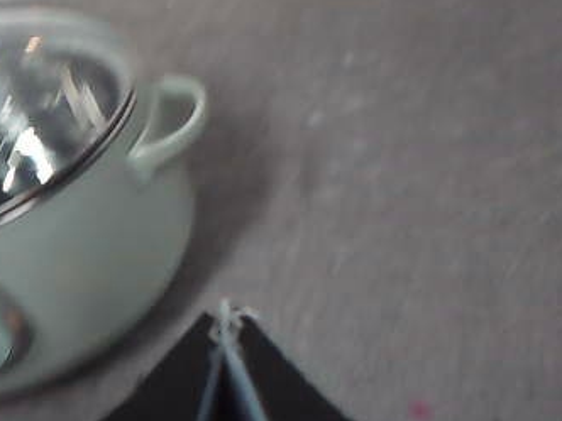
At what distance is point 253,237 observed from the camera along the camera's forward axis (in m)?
0.510

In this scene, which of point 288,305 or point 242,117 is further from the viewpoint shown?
point 242,117

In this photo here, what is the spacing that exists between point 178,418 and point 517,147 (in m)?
0.472

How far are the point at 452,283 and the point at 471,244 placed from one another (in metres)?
0.033

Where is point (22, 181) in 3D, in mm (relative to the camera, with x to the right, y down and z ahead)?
(-181, -20, 525)

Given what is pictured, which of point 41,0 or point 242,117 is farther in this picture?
point 41,0

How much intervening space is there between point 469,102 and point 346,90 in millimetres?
97

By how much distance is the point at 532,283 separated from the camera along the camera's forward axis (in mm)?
444

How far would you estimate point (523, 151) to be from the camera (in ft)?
1.715

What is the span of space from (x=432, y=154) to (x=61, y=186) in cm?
27.2

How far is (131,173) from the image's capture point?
0.406m

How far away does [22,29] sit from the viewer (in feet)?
1.621

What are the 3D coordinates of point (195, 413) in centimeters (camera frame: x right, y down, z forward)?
(-1.0, 2.5, 9.3)

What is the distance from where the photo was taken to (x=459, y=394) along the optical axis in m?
0.403

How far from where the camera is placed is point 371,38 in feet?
2.161

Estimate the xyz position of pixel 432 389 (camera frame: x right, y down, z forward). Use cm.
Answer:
(7.8, 9.3, 40.7)

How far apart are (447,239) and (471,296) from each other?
0.047 metres

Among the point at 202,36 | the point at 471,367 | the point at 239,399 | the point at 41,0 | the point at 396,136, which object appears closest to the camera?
the point at 239,399

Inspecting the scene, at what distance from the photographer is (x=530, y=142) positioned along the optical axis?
527 mm

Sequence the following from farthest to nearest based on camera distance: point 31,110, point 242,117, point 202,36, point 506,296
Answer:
point 202,36 → point 242,117 → point 31,110 → point 506,296

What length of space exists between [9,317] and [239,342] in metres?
0.291

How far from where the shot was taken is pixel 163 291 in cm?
46.0

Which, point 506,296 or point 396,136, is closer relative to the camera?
point 506,296
